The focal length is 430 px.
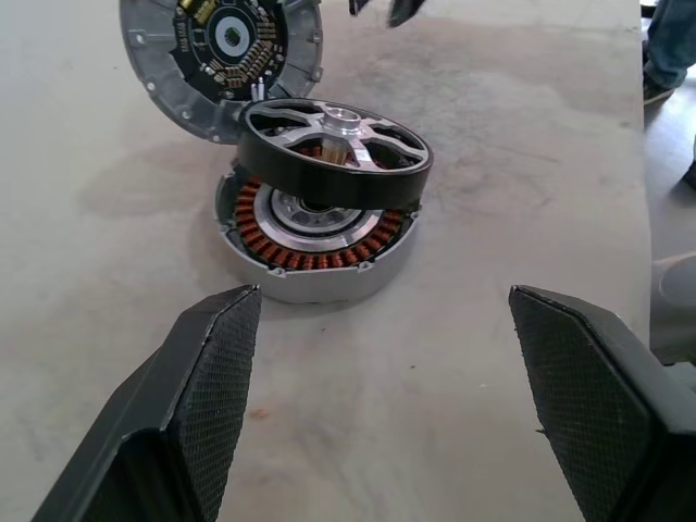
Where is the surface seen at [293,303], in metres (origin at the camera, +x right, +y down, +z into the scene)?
(-0.022, 0.015, 0.170)

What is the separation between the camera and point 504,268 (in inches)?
7.13

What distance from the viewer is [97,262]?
17.1cm

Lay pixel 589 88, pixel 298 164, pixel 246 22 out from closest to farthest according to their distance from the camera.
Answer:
pixel 298 164, pixel 246 22, pixel 589 88

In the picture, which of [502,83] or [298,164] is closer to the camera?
[298,164]

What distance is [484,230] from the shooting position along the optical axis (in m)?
0.194

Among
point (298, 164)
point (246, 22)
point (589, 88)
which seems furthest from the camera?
point (589, 88)

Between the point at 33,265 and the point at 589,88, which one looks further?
the point at 589,88

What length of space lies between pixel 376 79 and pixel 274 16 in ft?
0.368

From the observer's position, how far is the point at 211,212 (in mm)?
184

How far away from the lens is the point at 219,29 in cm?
16.3

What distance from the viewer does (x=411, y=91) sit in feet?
0.855

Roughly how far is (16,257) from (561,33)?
35.4 centimetres

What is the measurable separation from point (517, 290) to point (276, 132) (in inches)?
4.19

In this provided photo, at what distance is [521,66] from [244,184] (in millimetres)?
207

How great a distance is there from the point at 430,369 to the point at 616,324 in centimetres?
8.7

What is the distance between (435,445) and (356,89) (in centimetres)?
20.9

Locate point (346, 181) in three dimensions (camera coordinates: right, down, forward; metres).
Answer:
(-0.001, -0.028, 0.140)

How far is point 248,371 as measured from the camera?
9.7 cm

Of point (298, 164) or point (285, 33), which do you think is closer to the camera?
point (298, 164)

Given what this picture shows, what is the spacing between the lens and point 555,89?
0.259m

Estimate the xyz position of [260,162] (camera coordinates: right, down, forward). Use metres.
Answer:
(-0.030, -0.035, 0.145)

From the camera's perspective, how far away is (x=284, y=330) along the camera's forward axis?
0.164 meters
